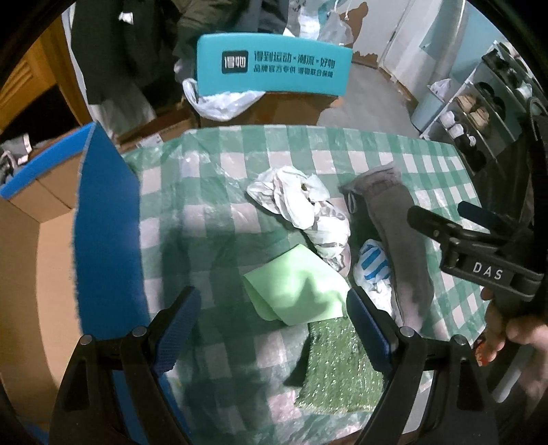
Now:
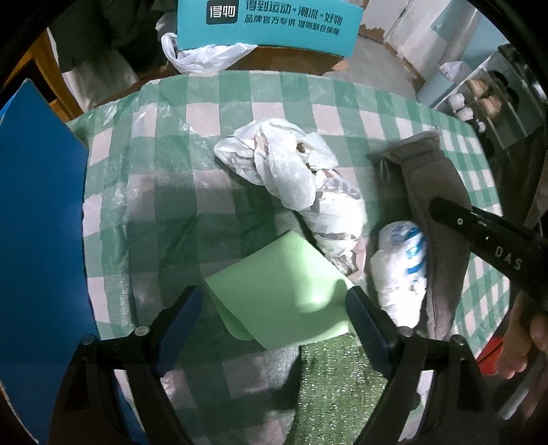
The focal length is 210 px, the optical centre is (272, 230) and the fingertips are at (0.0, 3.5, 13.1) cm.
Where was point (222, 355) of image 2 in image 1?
[253, 331]
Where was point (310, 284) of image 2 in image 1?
[314, 280]
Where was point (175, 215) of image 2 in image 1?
[220, 233]
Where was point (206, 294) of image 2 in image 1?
[242, 287]
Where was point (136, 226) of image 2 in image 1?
[192, 241]
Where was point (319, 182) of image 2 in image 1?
[316, 210]
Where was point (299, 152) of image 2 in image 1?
[303, 190]
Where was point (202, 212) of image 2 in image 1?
[239, 232]
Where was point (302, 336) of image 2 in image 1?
[310, 316]
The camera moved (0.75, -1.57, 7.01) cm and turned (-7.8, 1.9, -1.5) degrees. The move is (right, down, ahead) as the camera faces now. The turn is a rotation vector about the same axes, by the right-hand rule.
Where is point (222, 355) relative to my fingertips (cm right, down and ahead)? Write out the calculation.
In image 1: (253, 331)
Lens distortion: too large to triangulate
Depth ≈ 12.3 cm
Right of the camera ≈ -3.4 cm
Down from the camera ≈ 8.6 cm
Offset = (right, down, depth) - fingertips = (-3.4, 8.6, 12.3) - (0.0, 3.5, 13.1) = (-3.4, 5.1, -0.8) cm
If I closed now, would that point be between the fingertips? no
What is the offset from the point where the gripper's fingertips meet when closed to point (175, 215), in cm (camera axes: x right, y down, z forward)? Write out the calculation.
In image 1: (220, 233)
Lens distortion: too large to triangulate
Depth ≈ 13.1 cm
Right of the camera ≈ -6.6 cm
Down from the camera ≈ -1.0 cm
Offset = (right, down, depth) - fingertips = (-6.6, -1.0, 13.1) - (0.0, 3.5, 13.1) = (-6.6, -4.5, 0.0) cm
If I closed now, would that point be between the fingertips? no
